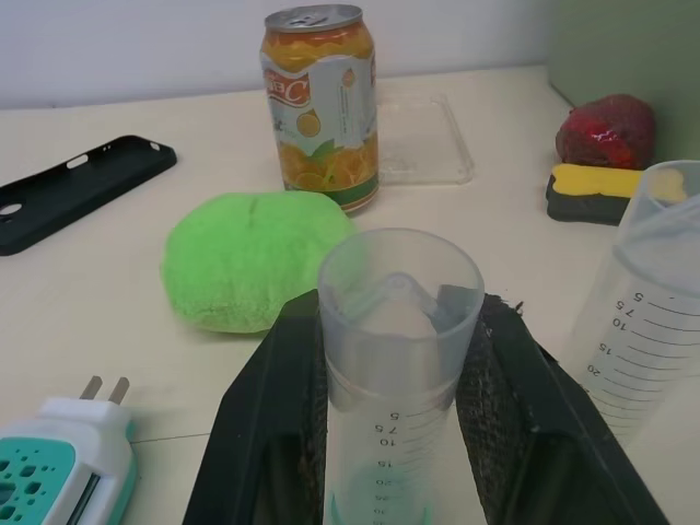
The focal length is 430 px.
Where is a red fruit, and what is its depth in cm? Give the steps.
Pixel: (608, 131)
Edge pixels: (603, 165), (609, 96)
Apparent size = √((609 − 603)² + (165 − 96)²) = 69 px
Physical size ≈ 4.8 cm
Depth = focal length × physical size / apparent size = 430 × 4.8 / 69 = 29.9 cm
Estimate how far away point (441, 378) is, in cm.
7.5
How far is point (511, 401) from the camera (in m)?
0.06
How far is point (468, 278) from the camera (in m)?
0.08
